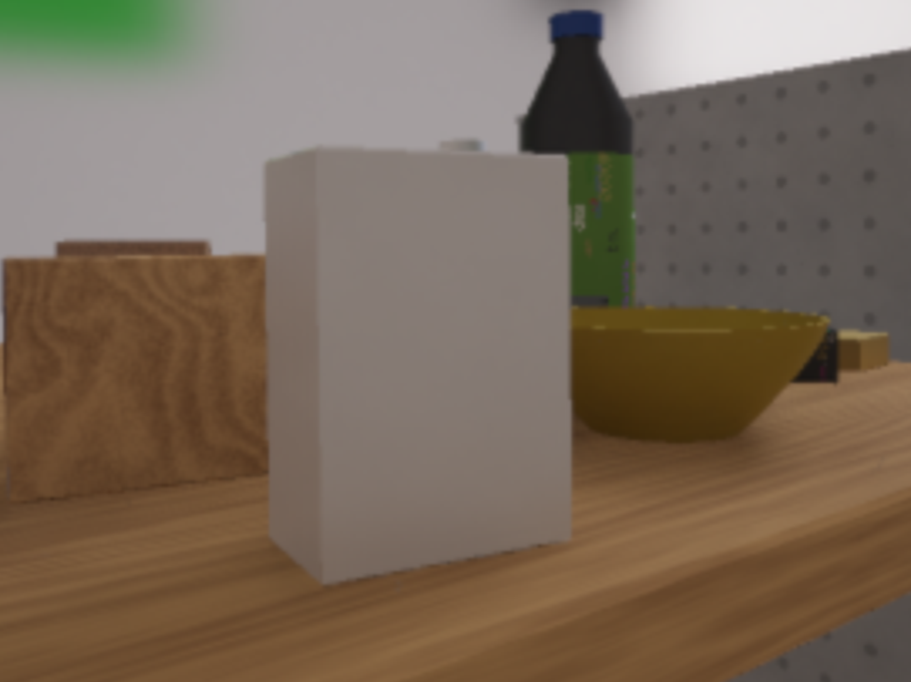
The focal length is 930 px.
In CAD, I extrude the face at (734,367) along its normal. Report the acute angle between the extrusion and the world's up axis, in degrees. 57
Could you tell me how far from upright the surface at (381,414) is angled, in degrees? 0
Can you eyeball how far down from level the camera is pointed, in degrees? 6
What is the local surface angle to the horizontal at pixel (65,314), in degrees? 90
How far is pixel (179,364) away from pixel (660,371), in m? 0.15
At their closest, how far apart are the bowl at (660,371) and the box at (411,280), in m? 0.07
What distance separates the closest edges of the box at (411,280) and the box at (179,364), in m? 0.06
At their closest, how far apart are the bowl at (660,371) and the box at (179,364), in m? 0.08
